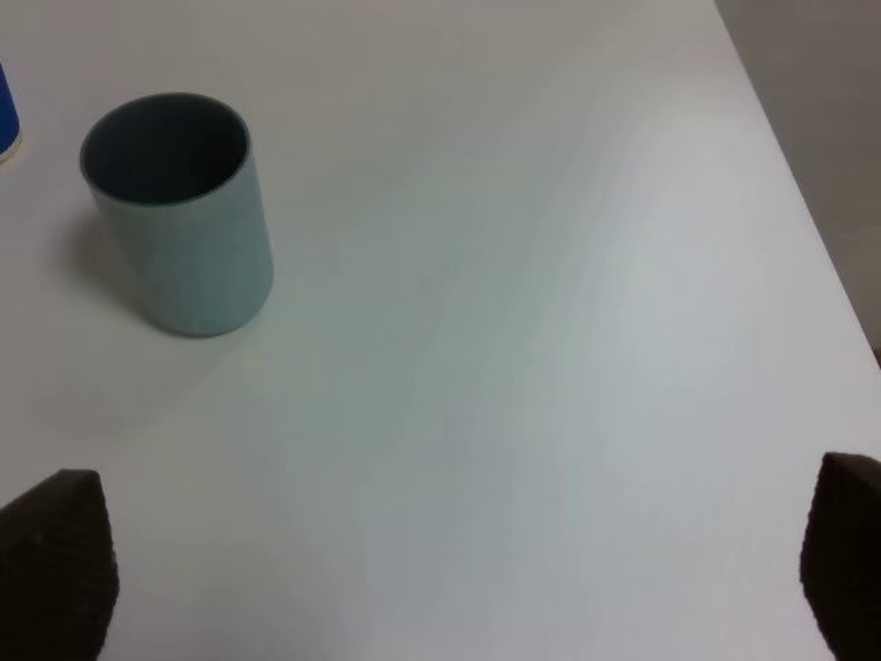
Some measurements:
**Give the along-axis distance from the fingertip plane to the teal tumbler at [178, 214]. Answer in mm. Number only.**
206

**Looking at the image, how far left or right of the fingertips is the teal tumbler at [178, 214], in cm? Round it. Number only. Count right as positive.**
-10

